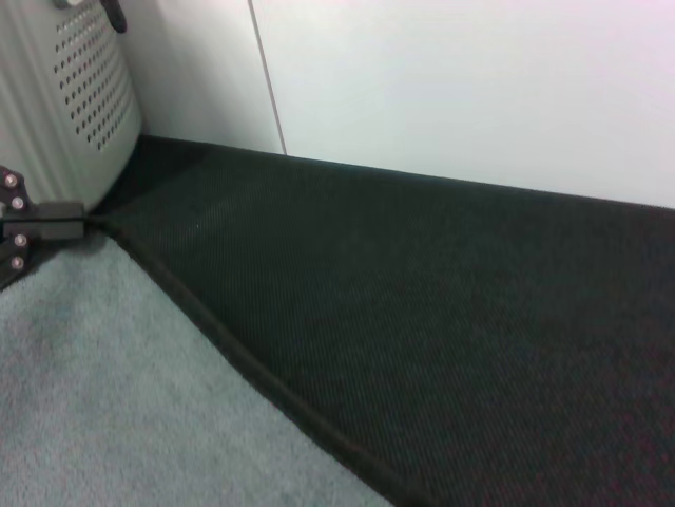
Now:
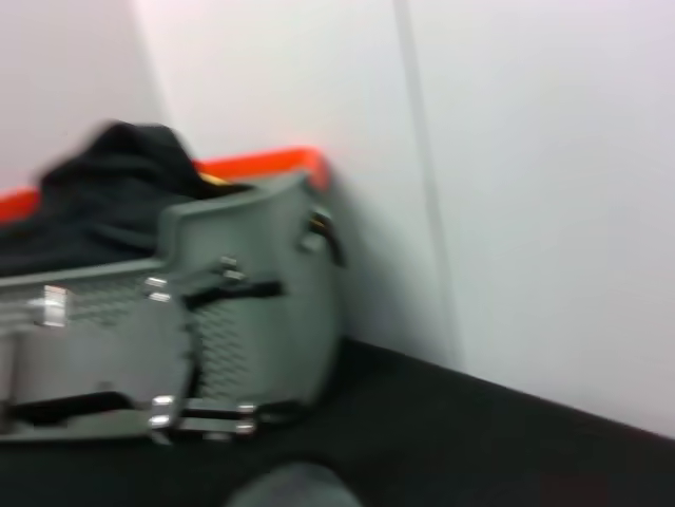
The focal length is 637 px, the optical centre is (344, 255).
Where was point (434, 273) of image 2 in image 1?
[246, 41]
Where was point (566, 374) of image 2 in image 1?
[402, 144]
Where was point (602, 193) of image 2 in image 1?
out of view
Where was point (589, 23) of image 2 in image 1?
out of view
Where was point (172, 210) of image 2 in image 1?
out of view
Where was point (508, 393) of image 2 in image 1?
[339, 170]
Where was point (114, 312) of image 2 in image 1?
out of view
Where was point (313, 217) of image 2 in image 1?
out of view
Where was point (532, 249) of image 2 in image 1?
out of view
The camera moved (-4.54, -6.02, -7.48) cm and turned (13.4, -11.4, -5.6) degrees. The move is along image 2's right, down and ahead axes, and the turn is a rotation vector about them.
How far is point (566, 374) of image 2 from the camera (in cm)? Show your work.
In image 1: (402, 144)
Lens distortion: small
Corrected for the turn = (402, 144) rotated by (-13.4, 11.4, 5.6) degrees = (536, 306)
Shift in y = 306 - 374 = -68 px
Pixels from centre = 306 - 255 = 51 px
Depth = (focal length * move down - pixels from centre * move ahead) / shift = (637 * (-6.02) - 51 * (-7.48)) / (-68) = (-3834.74 - (-381.48)) / (-68) = -3453.26 / (-68) = 50.8 cm
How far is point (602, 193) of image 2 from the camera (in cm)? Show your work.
In image 1: out of view, so can't triangulate
Depth ≈ 44.0 cm
